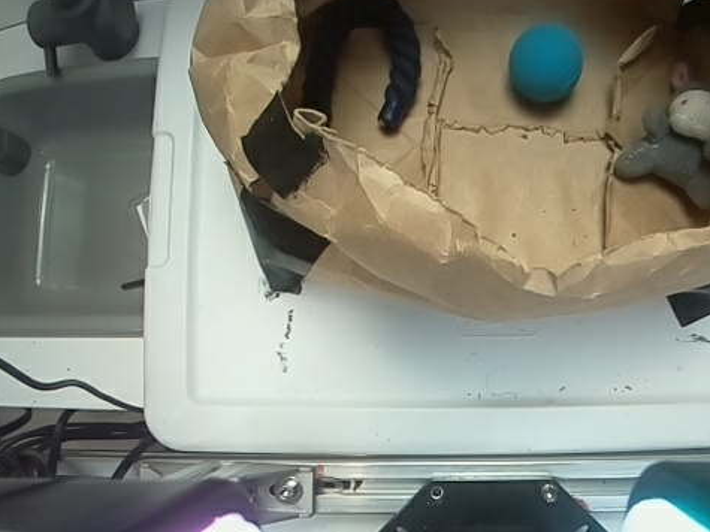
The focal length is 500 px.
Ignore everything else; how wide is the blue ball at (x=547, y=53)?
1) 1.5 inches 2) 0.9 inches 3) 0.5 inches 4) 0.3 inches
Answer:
1
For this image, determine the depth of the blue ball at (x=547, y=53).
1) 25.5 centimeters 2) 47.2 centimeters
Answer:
1
